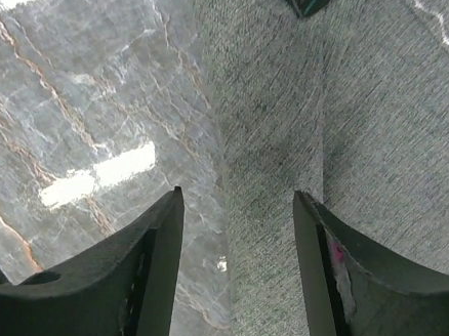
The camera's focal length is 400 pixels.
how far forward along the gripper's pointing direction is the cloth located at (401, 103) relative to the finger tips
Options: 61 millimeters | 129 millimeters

61 millimeters

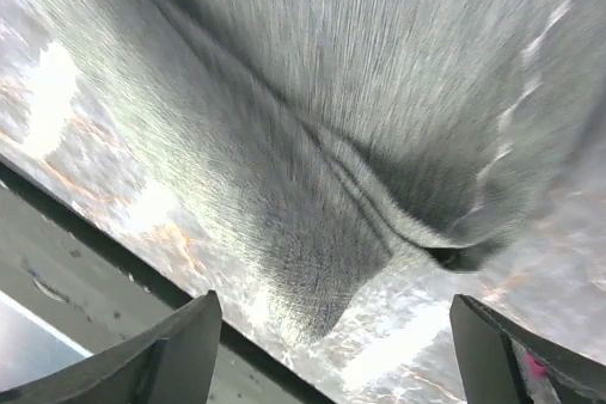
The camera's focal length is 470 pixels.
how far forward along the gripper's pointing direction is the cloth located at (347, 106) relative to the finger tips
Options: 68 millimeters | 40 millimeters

68 millimeters

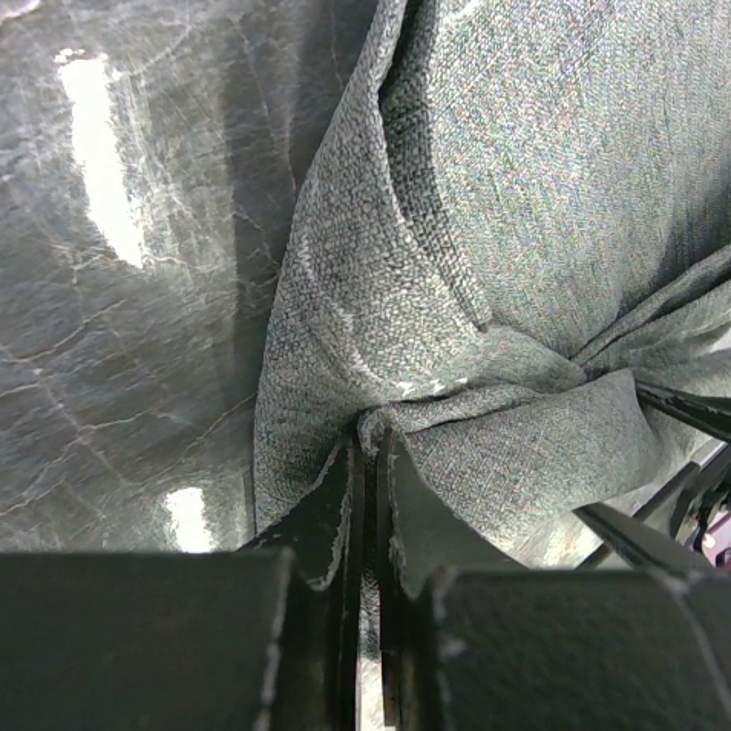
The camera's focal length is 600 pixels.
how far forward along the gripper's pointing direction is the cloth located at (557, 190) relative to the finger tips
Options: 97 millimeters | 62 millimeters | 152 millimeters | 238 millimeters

62 millimeters

